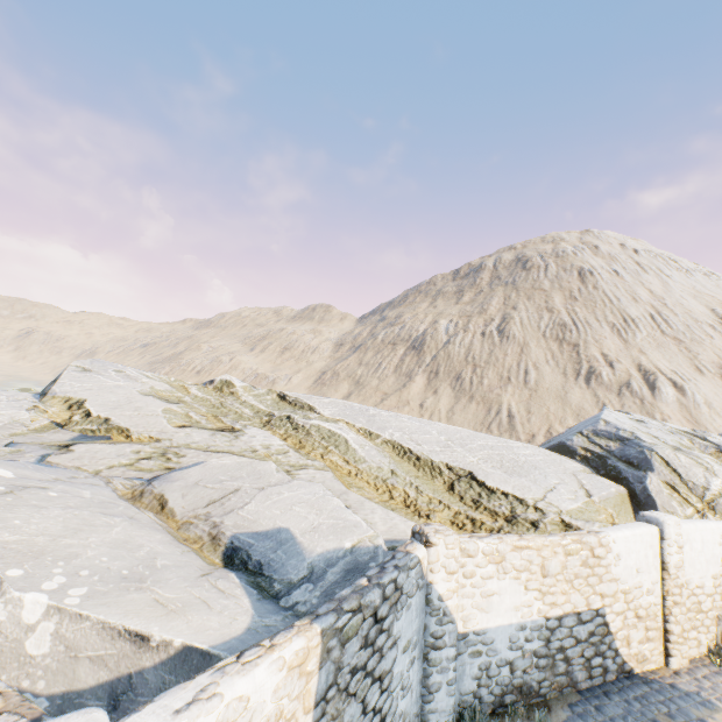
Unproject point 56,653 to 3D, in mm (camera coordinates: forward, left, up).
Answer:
(3991, 3212, -3095)

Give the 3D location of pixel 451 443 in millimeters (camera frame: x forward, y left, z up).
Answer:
(13863, -3374, -3054)

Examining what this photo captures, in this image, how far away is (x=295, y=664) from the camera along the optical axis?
381 cm

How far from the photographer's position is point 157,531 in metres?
5.86

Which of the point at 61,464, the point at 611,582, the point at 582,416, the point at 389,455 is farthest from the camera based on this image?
the point at 582,416

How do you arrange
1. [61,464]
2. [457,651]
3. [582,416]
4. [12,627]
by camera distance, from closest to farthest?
[12,627] → [457,651] → [61,464] → [582,416]

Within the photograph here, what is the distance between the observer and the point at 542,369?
4830cm

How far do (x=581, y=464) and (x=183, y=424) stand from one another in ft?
50.5

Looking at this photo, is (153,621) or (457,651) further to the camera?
(457,651)

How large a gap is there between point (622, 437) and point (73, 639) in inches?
715

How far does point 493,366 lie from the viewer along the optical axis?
51.4 meters

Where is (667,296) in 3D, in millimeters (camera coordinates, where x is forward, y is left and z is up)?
(58666, -48760, 10248)

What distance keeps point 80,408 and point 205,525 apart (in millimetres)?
8135

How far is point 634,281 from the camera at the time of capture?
63058 millimetres

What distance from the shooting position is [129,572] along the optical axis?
4.82 metres

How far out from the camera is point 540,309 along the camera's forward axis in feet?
197

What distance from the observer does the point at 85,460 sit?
9.09 meters

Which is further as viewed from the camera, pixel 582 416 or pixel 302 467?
pixel 582 416

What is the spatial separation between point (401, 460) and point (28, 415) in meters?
11.3

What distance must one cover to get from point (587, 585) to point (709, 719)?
9.15ft

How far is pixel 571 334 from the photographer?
52526 millimetres

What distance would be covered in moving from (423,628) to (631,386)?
45218mm
